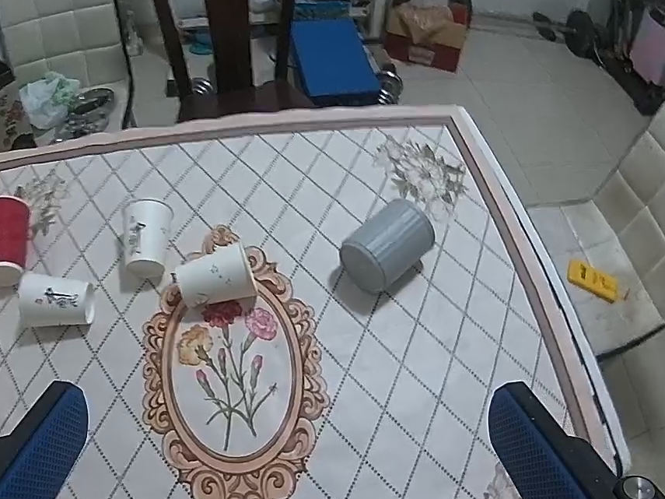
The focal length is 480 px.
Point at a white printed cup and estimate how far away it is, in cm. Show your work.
Location: (144, 237)
Edge pixels: (139, 280), (150, 199)
Apparent size = √((150 − 139)² + (280 − 199)²) = 82 px
Physical size ≈ 10.9 cm
Depth = focal length × physical size ÷ apparent size = 480 × 10.9 ÷ 82 = 63.8 cm
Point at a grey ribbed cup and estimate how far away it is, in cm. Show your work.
Location: (387, 244)
Edge pixels: (351, 282), (422, 210)
Apparent size = √((422 − 351)² + (282 − 210)²) = 101 px
Physical size ≈ 12.8 cm
Depth = focal length × physical size ÷ apparent size = 480 × 12.8 ÷ 101 = 60.8 cm
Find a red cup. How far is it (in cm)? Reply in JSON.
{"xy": [5, 240], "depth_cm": 59.3}
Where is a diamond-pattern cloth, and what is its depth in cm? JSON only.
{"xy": [393, 389], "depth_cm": 54.0}
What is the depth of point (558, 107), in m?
2.123
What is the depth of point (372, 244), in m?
0.569
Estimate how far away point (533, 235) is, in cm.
67.4
